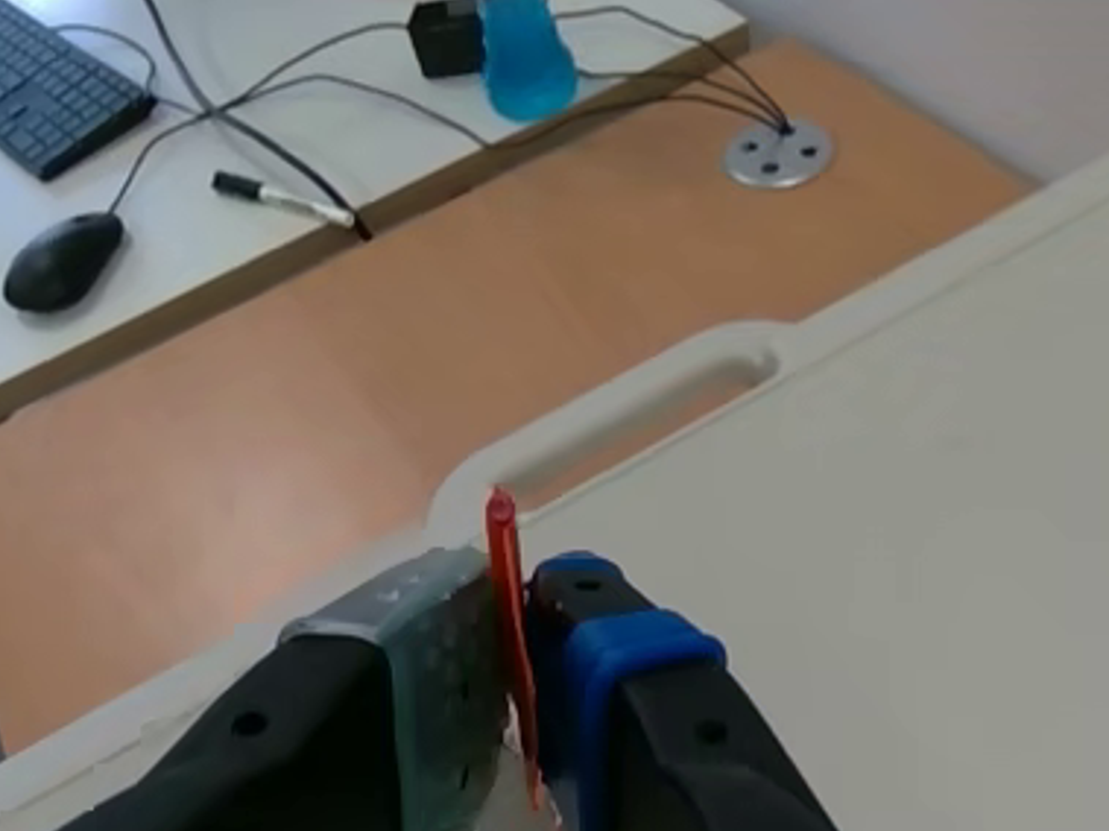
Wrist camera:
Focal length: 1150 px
If you measured the mouse seen at x=59, y=267 with a tape, what would you get along its longest side in millimetres? Number only.
100
Estimate the distance that separates the mouse seen at x=59, y=267 and the keyboard seen at x=33, y=92. Answer in millimetres. Number only.
280
which one is more distant the blue liquid seen at x=528, y=57 or the keyboard seen at x=33, y=92
keyboard
Need depth of the mouse seen at x=59, y=267 from the camera. Answer in millimetres. Number only.
792
